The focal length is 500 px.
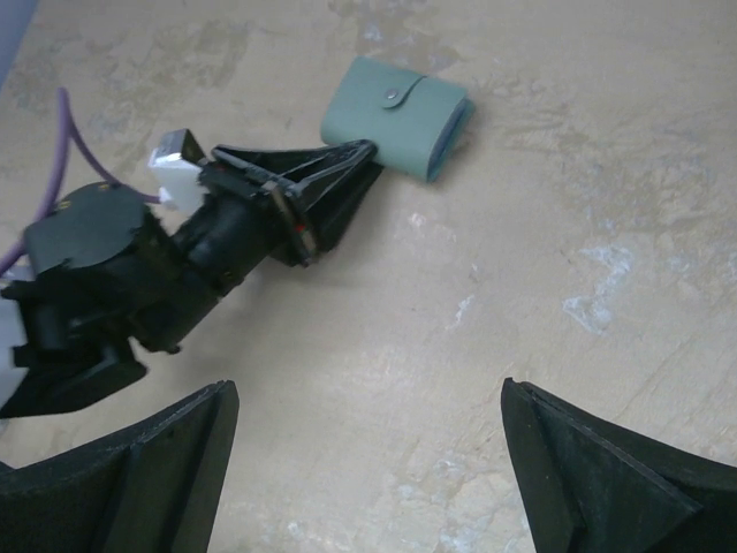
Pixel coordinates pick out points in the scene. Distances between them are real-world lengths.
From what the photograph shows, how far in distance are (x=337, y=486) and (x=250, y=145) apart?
30.7 centimetres

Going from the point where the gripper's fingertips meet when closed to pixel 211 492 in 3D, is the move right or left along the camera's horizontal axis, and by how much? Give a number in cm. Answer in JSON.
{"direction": "left", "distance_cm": 3.9}

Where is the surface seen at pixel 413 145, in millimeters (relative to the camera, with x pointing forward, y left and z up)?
(369, -34, 96)

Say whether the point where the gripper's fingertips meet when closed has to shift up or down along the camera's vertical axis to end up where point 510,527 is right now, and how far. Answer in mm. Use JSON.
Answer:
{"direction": "down", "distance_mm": 115}

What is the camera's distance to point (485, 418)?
32.1 centimetres

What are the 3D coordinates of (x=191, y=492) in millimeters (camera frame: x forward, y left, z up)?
(110, 39, -48)

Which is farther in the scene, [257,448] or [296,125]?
[296,125]

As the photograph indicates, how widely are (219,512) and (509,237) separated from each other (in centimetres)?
29.7

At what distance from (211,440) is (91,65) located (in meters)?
0.637

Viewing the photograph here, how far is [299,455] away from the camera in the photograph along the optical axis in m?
0.364

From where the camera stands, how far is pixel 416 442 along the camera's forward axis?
33.4 cm

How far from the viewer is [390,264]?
1.238ft

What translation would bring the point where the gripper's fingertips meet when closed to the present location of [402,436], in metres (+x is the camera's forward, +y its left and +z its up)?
(0.194, -0.023, -0.071)

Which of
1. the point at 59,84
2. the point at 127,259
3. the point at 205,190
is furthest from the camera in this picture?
the point at 59,84

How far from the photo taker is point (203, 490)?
118 millimetres

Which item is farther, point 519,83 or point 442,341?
point 519,83

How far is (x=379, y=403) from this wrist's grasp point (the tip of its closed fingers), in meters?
0.212

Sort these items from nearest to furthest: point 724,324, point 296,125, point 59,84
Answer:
point 724,324
point 296,125
point 59,84

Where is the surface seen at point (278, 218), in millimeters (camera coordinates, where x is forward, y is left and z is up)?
(344, 62, 40)

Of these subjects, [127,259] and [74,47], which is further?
[74,47]

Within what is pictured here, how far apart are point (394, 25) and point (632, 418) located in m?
0.365

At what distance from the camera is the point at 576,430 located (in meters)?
0.098

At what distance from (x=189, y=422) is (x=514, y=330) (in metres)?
0.258

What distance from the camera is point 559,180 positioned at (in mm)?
346

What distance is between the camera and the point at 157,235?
0.276 m

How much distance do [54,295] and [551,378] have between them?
296 mm

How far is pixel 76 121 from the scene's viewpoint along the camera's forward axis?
1.911 feet
